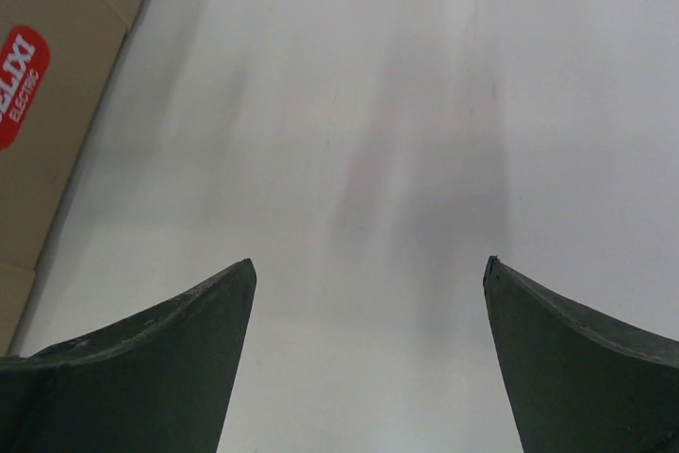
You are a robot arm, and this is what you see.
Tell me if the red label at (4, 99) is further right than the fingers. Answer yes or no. no
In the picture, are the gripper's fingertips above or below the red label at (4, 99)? below
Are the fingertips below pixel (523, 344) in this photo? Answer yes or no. no
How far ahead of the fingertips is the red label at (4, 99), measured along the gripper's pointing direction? about 11.5 cm
